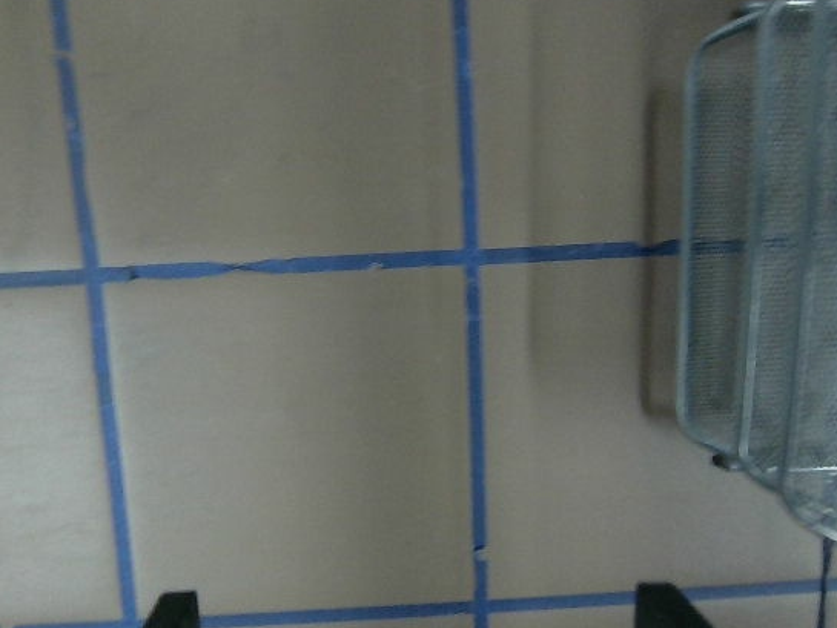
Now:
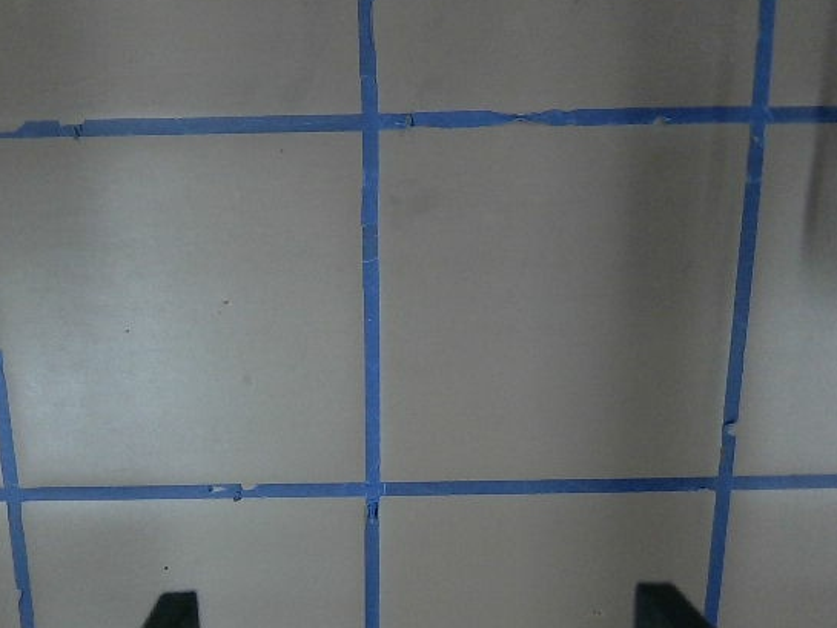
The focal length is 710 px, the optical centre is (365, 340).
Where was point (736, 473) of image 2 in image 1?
[490, 597]
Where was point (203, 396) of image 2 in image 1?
out of view
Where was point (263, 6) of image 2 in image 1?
out of view
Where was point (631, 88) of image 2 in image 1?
[345, 235]
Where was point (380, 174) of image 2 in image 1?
[107, 324]
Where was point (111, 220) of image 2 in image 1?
out of view
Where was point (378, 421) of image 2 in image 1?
[129, 561]
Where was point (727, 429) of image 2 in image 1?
[477, 554]
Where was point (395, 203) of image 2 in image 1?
[125, 351]
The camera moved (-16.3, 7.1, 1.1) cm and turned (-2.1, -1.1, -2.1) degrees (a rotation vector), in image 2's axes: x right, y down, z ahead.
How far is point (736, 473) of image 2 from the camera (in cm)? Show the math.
In image 1: (490, 597)
Lens distortion: small
Corrected for the turn = (490, 597) rotated by (2.1, 1.1, 2.1) degrees = (493, 573)
Parallax in x = 493 − 736 = -243 px
Pixels from centre = 493 − 365 = 128 px
Depth = (focal length × move right − pixels from centre × move ahead) ÷ parallax = (710 × (-16.3) − 128 × 1.1) ÷ (-243) = (-11573 − 140.8) ÷ (-243) = -11713.8 ÷ (-243) = 48.2 cm
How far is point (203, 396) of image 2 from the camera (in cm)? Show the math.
In image 1: out of view, so can't triangulate
Depth ≈ 47.1 cm
